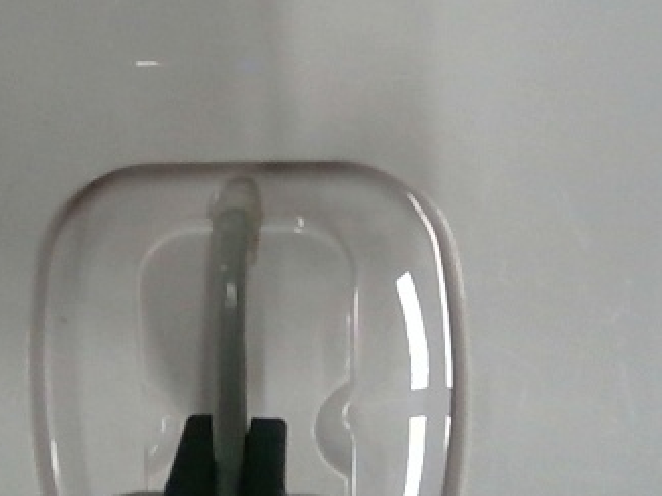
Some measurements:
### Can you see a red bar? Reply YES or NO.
NO

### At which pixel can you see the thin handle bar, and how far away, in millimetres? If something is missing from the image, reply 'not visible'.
(229, 288), 161 mm

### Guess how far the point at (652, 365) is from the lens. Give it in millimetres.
191 mm

